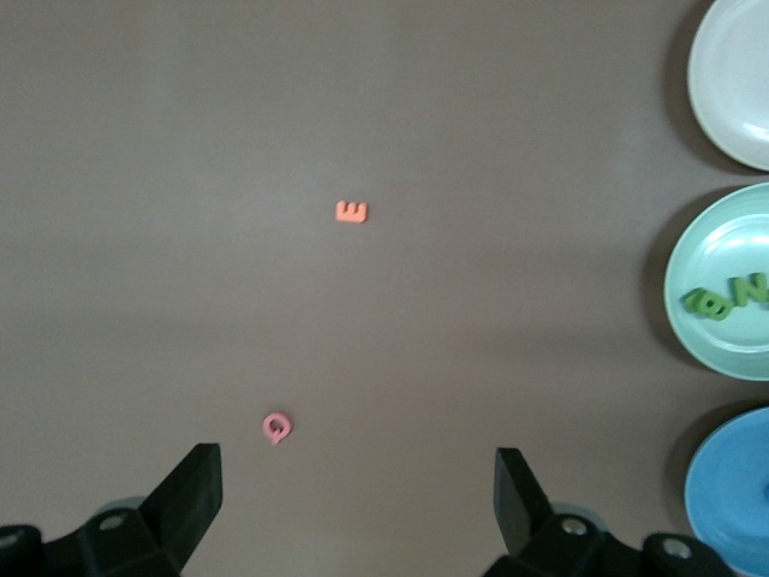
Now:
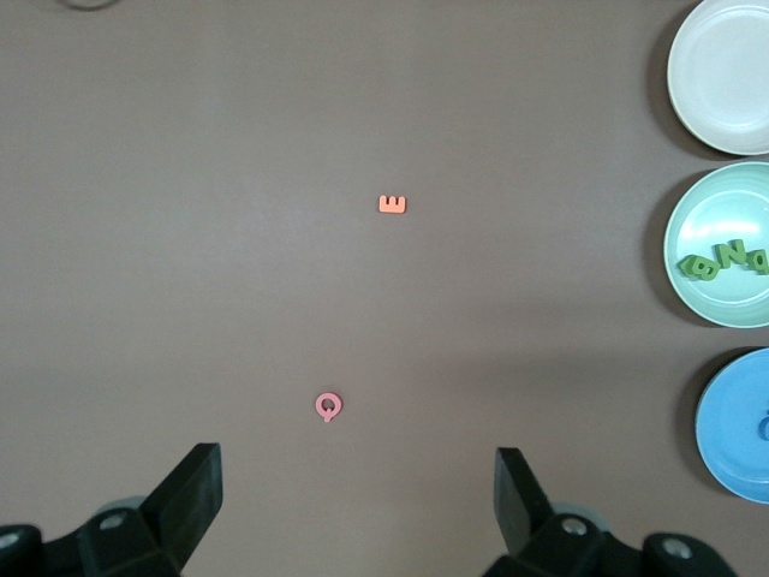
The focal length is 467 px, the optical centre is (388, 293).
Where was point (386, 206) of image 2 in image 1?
[344, 213]
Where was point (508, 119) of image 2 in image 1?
[491, 116]
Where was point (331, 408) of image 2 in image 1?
[279, 429]
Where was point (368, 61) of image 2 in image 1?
[329, 43]
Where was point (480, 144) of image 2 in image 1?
[455, 146]
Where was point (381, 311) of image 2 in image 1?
[335, 331]
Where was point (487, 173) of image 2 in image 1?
[462, 180]
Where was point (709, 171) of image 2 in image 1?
[732, 189]
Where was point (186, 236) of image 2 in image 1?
[128, 236]
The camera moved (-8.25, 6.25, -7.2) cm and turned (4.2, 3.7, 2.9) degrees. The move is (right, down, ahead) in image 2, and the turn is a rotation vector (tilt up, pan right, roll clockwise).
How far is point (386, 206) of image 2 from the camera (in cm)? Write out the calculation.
In image 1: (344, 213)
Lens distortion: small
Without the rotation = (344, 213) rotated by (-4.2, -3.7, -2.9) degrees = (311, 250)
Shift in x = 311 - 386 = -75 px
Pixels from centre = 311 - 388 = -77 px
Depth = (focal length · move right - pixels from centre · move ahead) / shift = (467 · (-8.25) - (-77) · (-7.2)) / (-75) = (-3852.75 - 554.4) / (-75) = -4407.15 / (-75) = 58.8 cm
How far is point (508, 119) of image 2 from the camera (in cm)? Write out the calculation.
In image 1: (491, 116)
Lens distortion: small
Without the rotation = (491, 116) rotated by (-4.2, -3.7, -2.9) degrees = (450, 152)
Shift in x = 450 - 508 = -58 px
Pixels from centre = 450 - 388 = 62 px
Depth = (focal length · move right - pixels from centre · move ahead) / shift = (467 · (-8.25) - 62 · (-7.2)) / (-58) = (-3852.75 - (-446.4)) / (-58) = -3406.35 / (-58) = 58.7 cm
